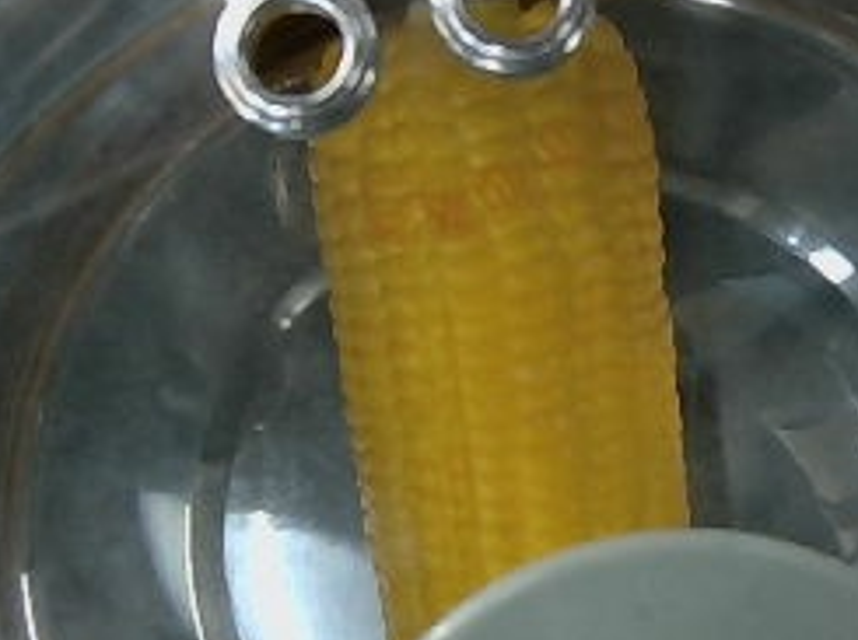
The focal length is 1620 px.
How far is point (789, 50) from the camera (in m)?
0.254
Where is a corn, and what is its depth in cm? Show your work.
Location: (485, 204)
Endpoints: (339, 342), (664, 292)
Size in the image = sqrt((664 - 339)**2 + (342 - 292)**2) = 329 px
True size ~ 4.9 cm
Depth = focal length * true size / size in the image = 1620 * 4.9 / 329 = 24.1 cm
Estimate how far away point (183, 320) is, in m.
0.260
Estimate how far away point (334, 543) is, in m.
0.286
